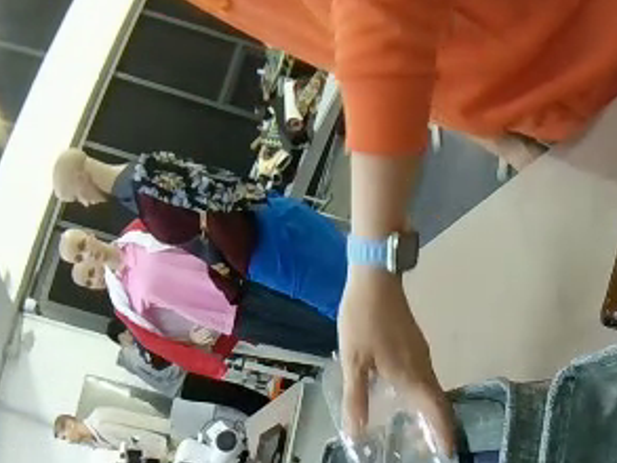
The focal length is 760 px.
Tell me the distance between the camera and the point at x=177, y=123.
=> 19.8 feet
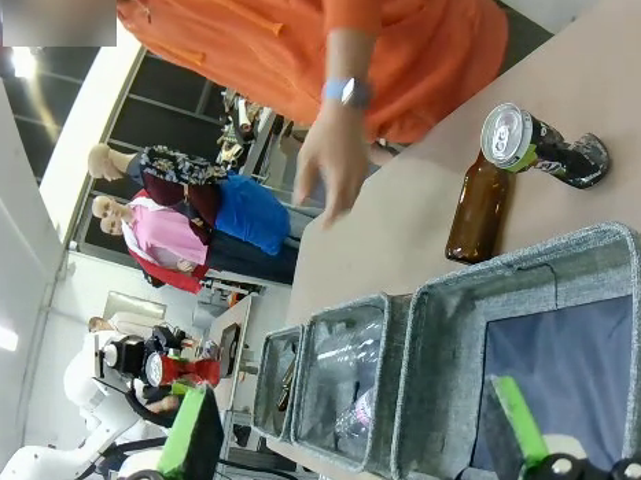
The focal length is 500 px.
Tell me the distance between the camera and the point at x=61, y=314.
=> 17.8 feet
